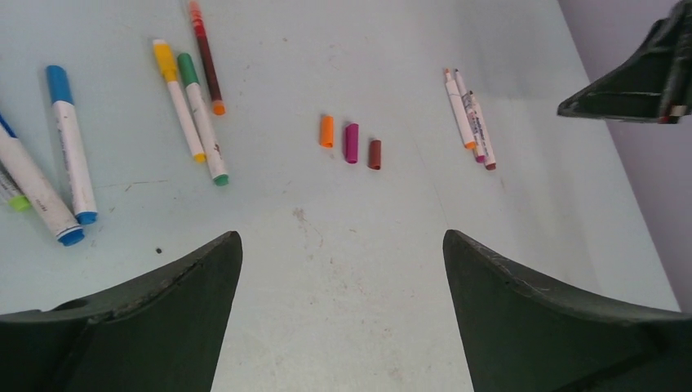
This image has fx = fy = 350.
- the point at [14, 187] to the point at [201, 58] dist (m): 0.174
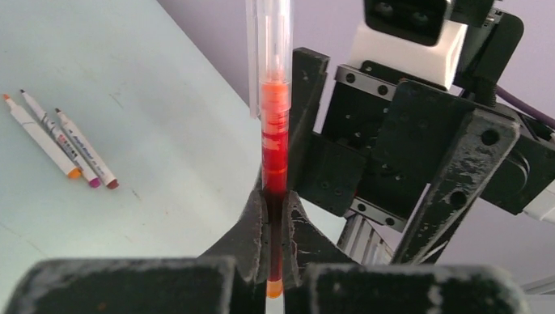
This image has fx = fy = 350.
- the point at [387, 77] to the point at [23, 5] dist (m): 0.483
